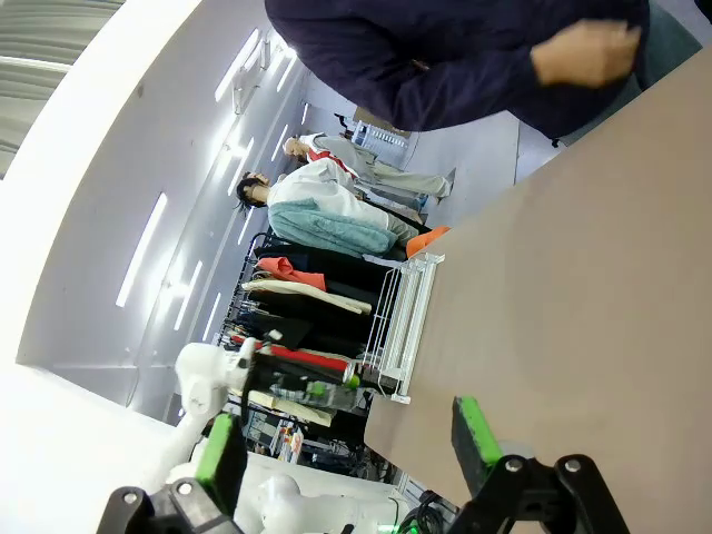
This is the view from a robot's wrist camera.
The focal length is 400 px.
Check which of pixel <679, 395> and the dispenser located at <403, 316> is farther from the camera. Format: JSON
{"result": "dispenser located at <403, 316>"}
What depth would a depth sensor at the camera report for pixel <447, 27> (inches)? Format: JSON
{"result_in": 20.6}
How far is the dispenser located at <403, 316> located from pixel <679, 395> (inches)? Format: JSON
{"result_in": 34.0}
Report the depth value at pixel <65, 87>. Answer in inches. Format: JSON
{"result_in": 69.3}
